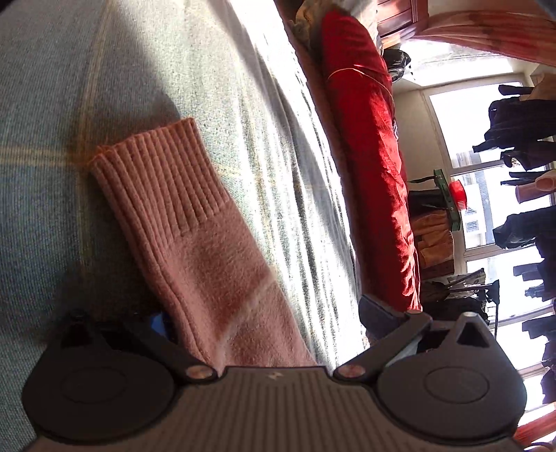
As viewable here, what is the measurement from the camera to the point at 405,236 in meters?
0.623

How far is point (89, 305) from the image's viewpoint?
0.280 feet

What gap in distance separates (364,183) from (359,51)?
1.268 feet

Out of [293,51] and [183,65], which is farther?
[293,51]

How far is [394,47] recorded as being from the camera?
1078 millimetres

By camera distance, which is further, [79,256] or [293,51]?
[293,51]

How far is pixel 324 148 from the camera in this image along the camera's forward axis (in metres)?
0.423

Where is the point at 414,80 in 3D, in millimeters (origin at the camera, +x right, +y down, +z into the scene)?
(1142, -1266, 1613)

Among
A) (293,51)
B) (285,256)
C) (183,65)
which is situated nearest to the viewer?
(183,65)

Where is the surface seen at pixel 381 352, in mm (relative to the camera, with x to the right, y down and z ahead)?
(31, 34, 66)

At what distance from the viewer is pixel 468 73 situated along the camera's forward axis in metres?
1.440

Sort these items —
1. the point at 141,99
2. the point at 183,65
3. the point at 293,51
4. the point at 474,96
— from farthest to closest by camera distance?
the point at 474,96 → the point at 293,51 → the point at 183,65 → the point at 141,99

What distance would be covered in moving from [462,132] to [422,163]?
512 mm

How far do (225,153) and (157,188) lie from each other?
3.10 inches

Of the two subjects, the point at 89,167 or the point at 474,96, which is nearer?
the point at 89,167

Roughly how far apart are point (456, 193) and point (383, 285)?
1.331 meters

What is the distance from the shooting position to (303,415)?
44mm

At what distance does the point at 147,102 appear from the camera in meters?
0.122

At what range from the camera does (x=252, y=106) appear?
227 millimetres

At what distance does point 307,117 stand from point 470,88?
240.0cm

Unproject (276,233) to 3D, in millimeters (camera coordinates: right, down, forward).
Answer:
(1, -2, 223)

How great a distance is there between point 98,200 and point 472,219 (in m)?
2.507

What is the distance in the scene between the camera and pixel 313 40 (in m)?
0.551
